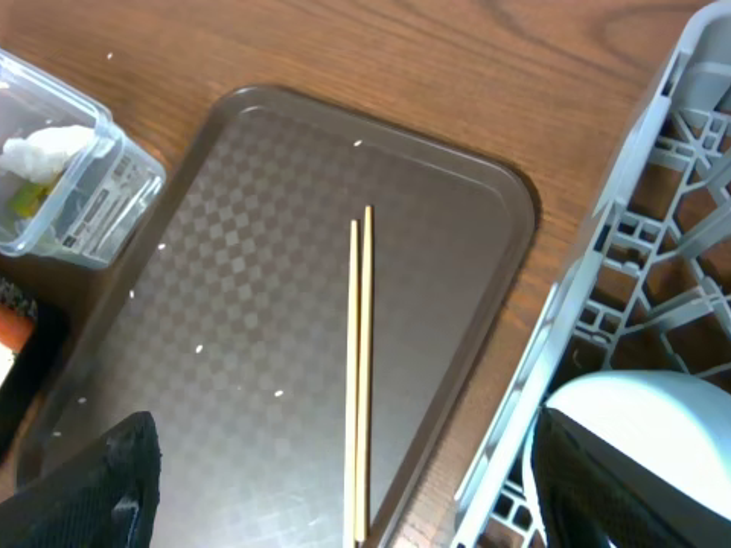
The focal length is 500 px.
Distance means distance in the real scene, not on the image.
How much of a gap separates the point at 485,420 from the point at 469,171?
18.5cm

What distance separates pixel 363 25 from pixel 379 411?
1.108ft

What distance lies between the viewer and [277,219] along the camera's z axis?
412 mm

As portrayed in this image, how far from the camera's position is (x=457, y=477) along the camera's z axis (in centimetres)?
33.4

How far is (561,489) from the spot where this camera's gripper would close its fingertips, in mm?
38

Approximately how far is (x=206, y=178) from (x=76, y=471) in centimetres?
40.3

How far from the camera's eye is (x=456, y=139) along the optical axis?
15.62 inches

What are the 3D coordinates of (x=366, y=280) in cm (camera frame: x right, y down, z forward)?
(0.0, 0.5, 38.0)

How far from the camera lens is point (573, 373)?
1.072ft

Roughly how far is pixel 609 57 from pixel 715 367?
241 mm

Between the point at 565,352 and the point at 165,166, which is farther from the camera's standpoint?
the point at 165,166

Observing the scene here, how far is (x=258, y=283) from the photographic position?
40.2cm

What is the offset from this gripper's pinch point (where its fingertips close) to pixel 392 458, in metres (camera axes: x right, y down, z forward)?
(0.021, 0.094, 0.249)

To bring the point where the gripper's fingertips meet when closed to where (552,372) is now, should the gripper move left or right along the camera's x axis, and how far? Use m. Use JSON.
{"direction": "right", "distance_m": 0.095}

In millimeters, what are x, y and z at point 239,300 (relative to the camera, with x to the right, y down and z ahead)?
(-103, 22, 402)

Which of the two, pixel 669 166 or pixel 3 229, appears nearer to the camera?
pixel 669 166

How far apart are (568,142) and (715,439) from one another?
0.771 feet

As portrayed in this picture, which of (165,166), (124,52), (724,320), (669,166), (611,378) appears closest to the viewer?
(611,378)

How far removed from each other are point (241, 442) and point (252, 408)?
26 millimetres

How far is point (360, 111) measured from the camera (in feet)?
1.39

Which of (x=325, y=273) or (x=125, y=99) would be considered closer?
(x=325, y=273)

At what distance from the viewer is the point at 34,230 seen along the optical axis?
345mm

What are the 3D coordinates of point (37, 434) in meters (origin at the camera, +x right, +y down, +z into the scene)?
(-0.281, 0.138, 0.411)

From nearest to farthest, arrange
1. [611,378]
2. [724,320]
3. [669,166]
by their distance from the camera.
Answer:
[611,378] → [724,320] → [669,166]

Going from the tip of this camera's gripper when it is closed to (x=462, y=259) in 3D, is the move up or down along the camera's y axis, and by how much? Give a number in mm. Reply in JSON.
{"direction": "up", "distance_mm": 45}

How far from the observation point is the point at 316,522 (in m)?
0.34

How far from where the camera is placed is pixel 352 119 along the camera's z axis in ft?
1.37
